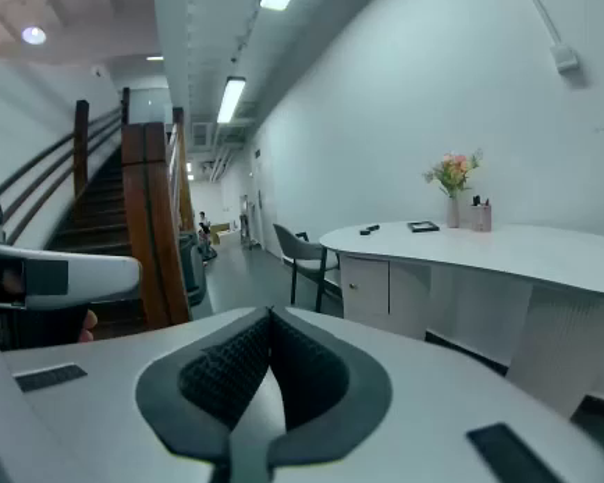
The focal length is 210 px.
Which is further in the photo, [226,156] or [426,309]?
[226,156]

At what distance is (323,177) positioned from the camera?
1.905 m

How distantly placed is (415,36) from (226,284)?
9.940ft

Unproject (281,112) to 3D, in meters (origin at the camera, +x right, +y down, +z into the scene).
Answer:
(-0.220, -1.623, 2.337)

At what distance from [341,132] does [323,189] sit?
56.9cm

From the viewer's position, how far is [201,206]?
15.328ft

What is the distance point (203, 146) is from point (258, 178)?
1.706m

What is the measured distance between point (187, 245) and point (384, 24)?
2498 mm

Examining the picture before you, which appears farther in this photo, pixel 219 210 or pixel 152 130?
pixel 219 210

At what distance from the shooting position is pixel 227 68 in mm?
1933

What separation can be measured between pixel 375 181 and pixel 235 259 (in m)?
3.113

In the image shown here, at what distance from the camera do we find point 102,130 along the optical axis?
2400 mm

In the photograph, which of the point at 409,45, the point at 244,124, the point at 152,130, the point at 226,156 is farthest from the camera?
the point at 226,156

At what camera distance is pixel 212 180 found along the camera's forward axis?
181.78 inches

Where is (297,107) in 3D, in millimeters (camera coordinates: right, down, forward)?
(-18, -1439, 2008)

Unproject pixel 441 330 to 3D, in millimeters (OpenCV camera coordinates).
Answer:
(806, 532, 1127)

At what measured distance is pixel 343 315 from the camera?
5.998 feet

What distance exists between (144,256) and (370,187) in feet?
4.512

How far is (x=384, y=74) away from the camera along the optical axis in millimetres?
1027

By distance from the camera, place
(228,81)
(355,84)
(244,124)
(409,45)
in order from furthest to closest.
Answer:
(244,124) > (228,81) > (355,84) > (409,45)

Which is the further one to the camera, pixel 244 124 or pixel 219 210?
pixel 219 210

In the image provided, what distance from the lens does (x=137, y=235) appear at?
0.620 m

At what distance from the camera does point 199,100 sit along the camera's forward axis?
2.552 meters
